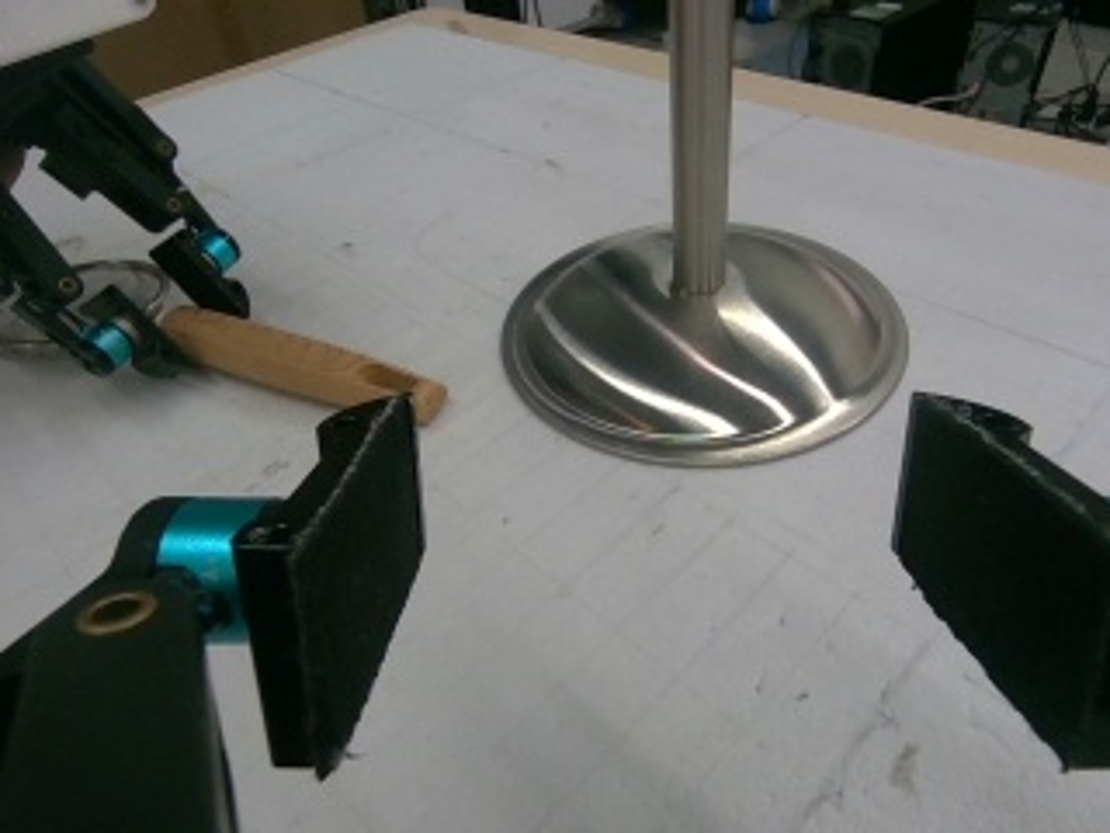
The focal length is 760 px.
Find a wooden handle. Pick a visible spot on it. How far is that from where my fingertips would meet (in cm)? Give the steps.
Where the fingertips would meet: pixel (640, 474), depth ≈ 11.2 cm
Wooden handle: pixel (244, 348), depth ≈ 27.0 cm
Ahead = object depth − fingertip depth = 27.0 − 11.2 = 15.8 cm
Right of the fingertips ≈ -12.9 cm
Down from the fingertips ≈ -3.3 cm
Distance = √(ahead² + right² + down²) = √(15.8² + (-12.9)² + (-3.3)²) = 20.7 cm
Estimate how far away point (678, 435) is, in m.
0.233
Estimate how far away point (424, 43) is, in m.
0.603
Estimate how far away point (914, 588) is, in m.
0.189
